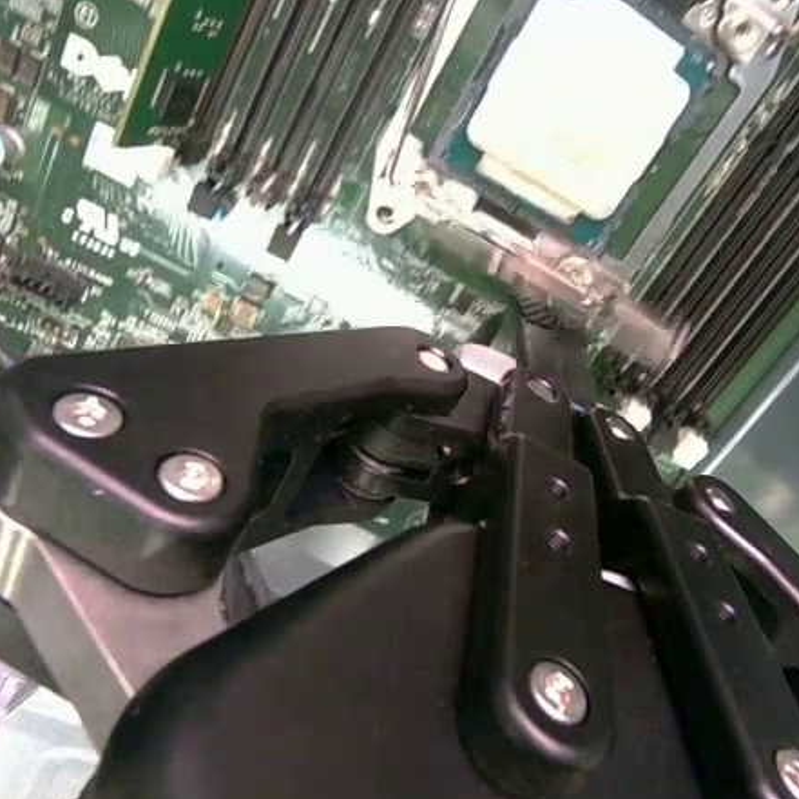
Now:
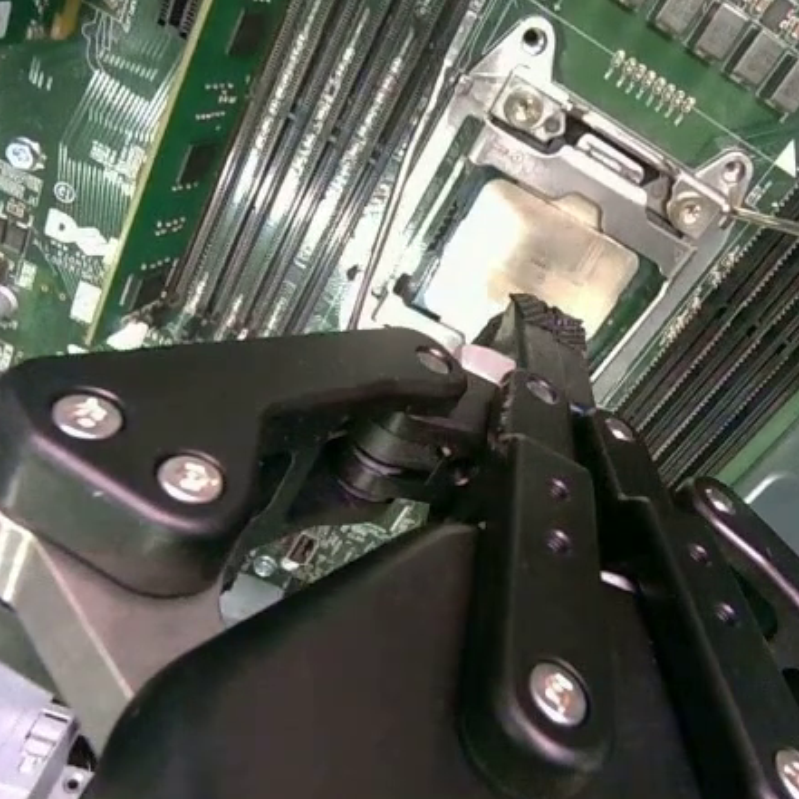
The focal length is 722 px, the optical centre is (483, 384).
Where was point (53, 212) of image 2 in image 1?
[72, 39]
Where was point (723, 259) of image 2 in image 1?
[771, 96]
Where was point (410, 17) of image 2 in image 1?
out of view
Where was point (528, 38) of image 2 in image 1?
out of view
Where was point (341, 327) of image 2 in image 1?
[375, 174]
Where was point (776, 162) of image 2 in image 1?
out of view
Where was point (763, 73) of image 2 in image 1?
out of view
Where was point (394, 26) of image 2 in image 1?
out of view
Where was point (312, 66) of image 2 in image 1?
out of view
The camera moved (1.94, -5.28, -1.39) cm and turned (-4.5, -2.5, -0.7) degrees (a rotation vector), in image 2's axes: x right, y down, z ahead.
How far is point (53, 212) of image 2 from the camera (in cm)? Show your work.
Same point in image 1: (72, 39)
Lens distortion: small
Without the rotation = (72, 39) rotated by (4.5, 2.5, 0.7) degrees = (101, -29)
Parallax in y = -29 - 212 = -241 px
Pixels from centre = -29 - 384 = -413 px
Depth = (focal length * move down - pixels from centre * move ahead) / parallax = (722 * (-5.28) - (-413) * (-1.39)) / (-241) = (-3812.16 - 574.07) / (-241) = -4386.23 / (-241) = 18.2 cm
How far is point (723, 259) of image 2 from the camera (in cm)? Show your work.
Same point in image 1: (771, 96)
Lens distortion: small
Without the rotation = (771, 96) rotated by (4.5, 2.5, 0.7) degrees = (823, 26)
Parallax in y = 26 - 259 = -233 px
Pixels from centre = 26 - 384 = -358 px
Depth = (focal length * move down - pixels from centre * move ahead) / parallax = (722 * (-5.28) - (-358) * (-1.39)) / (-233) = (-3812.16 - 497.62) / (-233) = -4309.78 / (-233) = 18.5 cm
